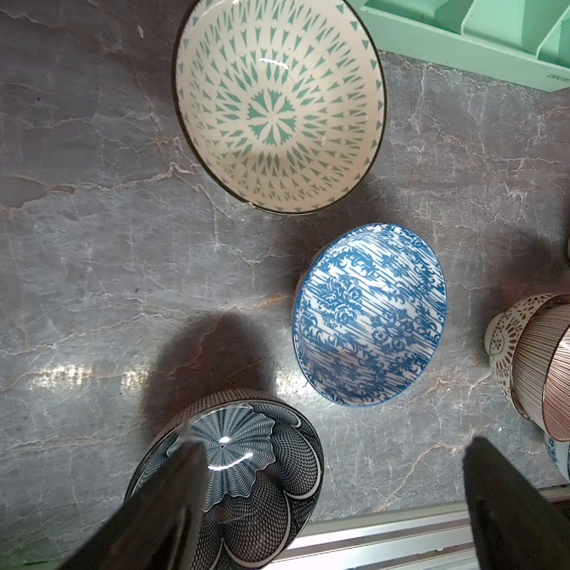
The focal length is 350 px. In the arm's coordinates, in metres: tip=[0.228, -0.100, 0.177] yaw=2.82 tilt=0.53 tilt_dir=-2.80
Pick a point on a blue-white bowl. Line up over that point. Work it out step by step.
Blue-white bowl: at (370, 309)
Where the gripper would land: (234, 302)
Offset right in the image ≈ 0.104 m
Offset up in the image ≈ -0.014 m
Image right, in the arm's axes = (cos(yaw), sin(yaw)) = (cos(2.82), sin(2.82)) = (-0.949, 0.316)
Image up, in the arm's axes = (-sin(yaw), cos(yaw)) = (-0.316, -0.949)
Move = offset right × image right + offset up × image up = 0.104 × (-0.949, 0.316) + (-0.014) × (-0.316, -0.949) = (-0.094, 0.046) m
Target = tip + move = (0.228, -0.100) + (-0.094, 0.046) = (0.134, -0.054) m
Distance to move = √((-0.094)² + 0.046²) = 0.105 m
Already lined up (within 0.02 m)? 0.105 ≥ 0.02, so no
